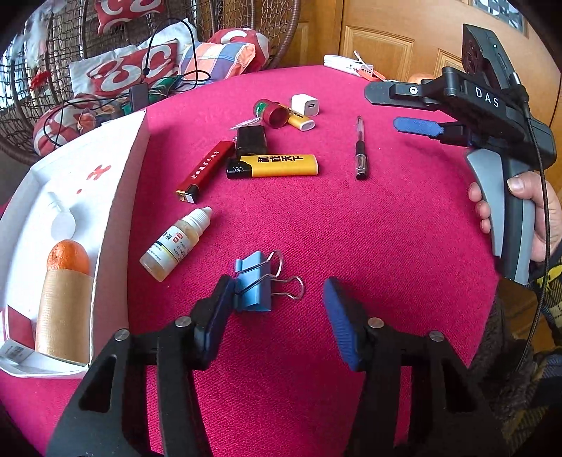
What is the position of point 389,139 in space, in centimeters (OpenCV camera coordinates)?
(14.6, -11.9, 24.1)

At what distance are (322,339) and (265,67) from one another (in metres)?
0.618

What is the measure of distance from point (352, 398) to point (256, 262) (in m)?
0.097

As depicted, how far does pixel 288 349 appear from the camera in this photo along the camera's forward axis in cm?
10.3

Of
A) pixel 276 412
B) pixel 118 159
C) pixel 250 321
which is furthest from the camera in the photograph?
pixel 118 159

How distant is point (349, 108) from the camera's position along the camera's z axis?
297 millimetres

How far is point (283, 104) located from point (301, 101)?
0.182ft

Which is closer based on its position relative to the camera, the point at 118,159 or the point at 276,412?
the point at 276,412

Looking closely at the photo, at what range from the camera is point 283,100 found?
0.307 metres

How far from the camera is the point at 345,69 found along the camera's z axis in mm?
485

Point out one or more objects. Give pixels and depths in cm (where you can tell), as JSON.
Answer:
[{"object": "white tray", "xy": [119, 211], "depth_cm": 12.6}, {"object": "brown tape roll", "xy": [63, 313]}, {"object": "blue binder clip", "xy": [254, 285], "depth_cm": 11.6}, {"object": "white bottle", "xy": [174, 246], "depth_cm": 12.2}, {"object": "yellow lighter", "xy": [274, 165], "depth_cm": 17.8}, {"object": "red lighter", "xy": [206, 171], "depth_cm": 17.3}]

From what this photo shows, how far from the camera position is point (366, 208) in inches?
6.50

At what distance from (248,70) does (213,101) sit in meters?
0.213

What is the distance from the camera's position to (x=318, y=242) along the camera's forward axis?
0.146 metres

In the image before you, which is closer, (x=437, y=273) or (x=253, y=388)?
(x=253, y=388)

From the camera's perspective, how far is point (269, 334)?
108 mm

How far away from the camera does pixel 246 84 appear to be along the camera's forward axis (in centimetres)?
36.8

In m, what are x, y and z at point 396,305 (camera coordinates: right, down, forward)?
(0.075, 0.048, 0.117)
